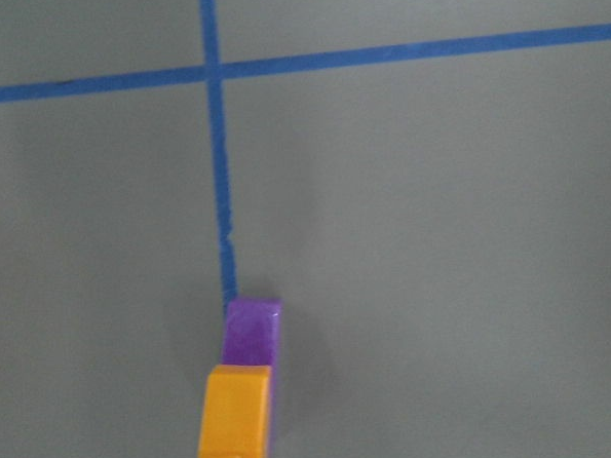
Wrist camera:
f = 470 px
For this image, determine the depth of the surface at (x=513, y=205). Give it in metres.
Around 0.298 metres.
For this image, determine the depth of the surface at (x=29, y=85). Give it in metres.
Estimated at 0.308 metres.
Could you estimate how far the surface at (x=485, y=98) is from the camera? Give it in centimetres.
Roughly 29.7 centimetres.
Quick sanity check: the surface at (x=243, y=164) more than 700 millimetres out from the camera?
no
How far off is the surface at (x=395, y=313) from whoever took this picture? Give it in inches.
Roughly 11.9 inches from the viewpoint.
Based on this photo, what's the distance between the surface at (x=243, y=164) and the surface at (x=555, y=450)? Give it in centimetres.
27.0 centimetres or so.
